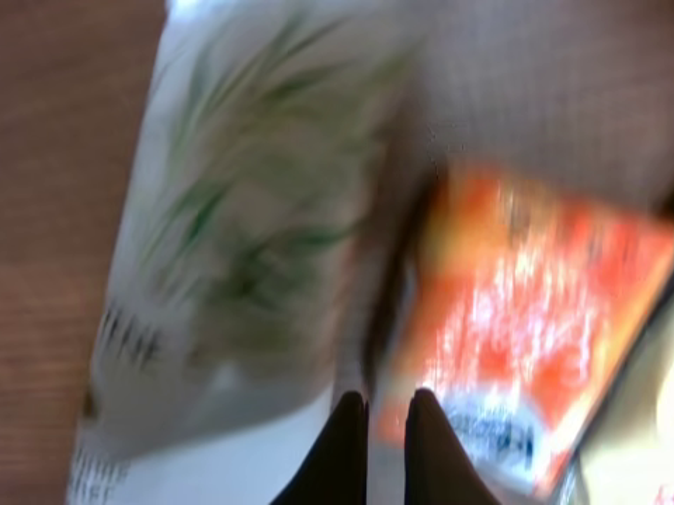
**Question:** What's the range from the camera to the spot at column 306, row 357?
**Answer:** 13.4 cm

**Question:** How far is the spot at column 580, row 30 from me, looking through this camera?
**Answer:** 10.3 cm

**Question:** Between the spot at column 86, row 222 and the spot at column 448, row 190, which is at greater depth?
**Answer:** The spot at column 86, row 222

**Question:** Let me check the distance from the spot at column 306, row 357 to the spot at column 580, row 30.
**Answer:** 11.1 cm

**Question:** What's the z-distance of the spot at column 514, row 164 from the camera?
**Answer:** 11.5 cm

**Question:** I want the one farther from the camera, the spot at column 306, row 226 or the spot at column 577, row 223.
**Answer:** The spot at column 306, row 226

